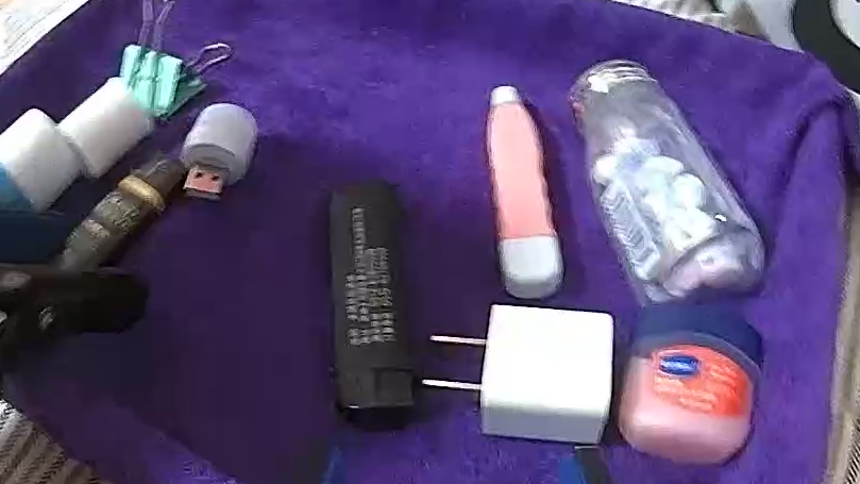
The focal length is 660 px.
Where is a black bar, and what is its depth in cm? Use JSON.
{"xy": [369, 306], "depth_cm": 17.1}
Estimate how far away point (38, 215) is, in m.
0.19
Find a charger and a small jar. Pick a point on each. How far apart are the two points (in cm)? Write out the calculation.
Charger: pixel (546, 373), depth ≈ 14.3 cm
Small jar: pixel (690, 388), depth ≈ 14.4 cm
Offset in the image plane ≈ 3.5 cm
Depth offset = 14.4 - 14.3 = 0.1 cm
Distance = √(offset in the image plane² + depth offset²) = √(3.5² + 0.1²) = 3.5 cm
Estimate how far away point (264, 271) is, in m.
0.20
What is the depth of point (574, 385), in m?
0.14
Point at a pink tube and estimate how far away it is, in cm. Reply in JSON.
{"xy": [523, 189], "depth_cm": 19.3}
